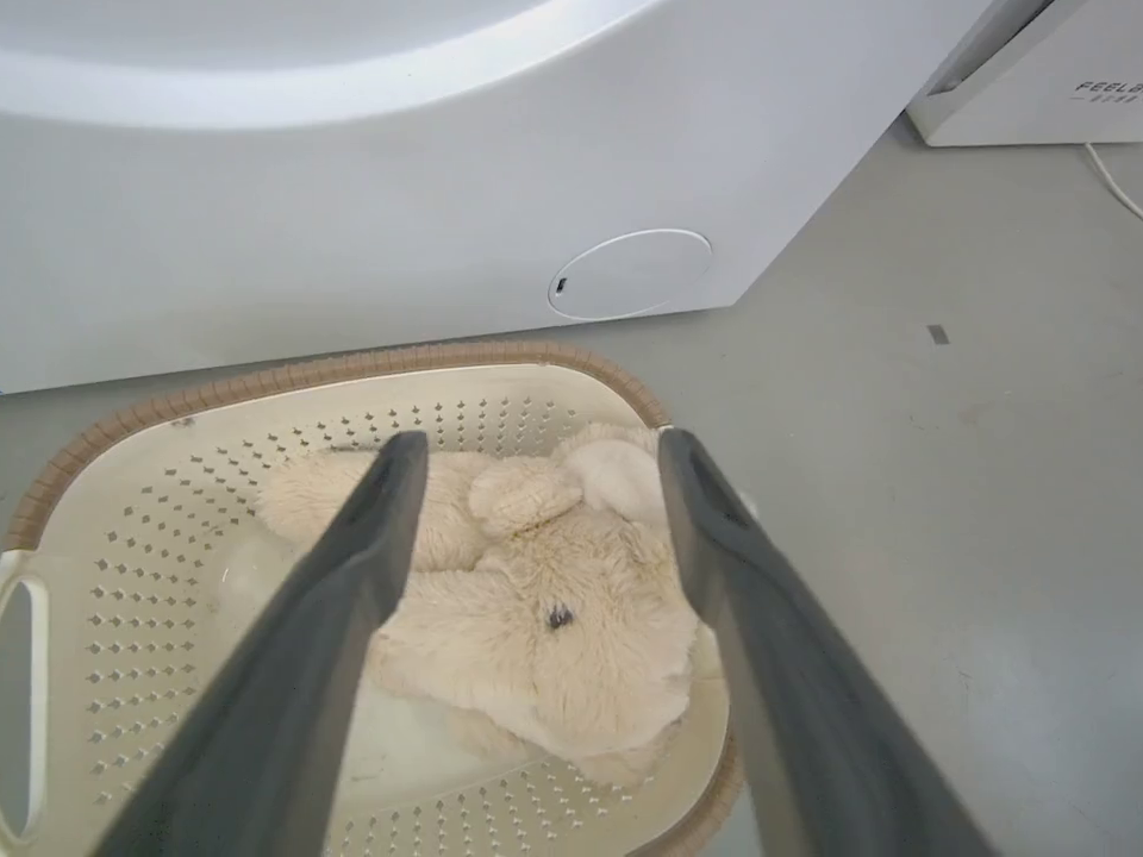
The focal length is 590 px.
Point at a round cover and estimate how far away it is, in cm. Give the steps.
Location: (632, 271)
Edge pixels: (547, 297), (712, 255)
Apparent size = √((712 - 547)² + (297 - 255)²) = 170 px
Actual size ≈ 11.5 cm
Distance from the camera = focal length × actual size / apparent size = 590 × 11.5 / 170 = 39.9 cm
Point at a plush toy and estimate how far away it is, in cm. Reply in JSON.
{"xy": [535, 582], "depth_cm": 25.0}
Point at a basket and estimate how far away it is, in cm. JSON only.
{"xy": [143, 412], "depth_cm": 25.7}
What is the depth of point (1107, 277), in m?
0.60
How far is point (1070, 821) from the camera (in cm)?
39.7
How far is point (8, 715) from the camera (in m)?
0.34
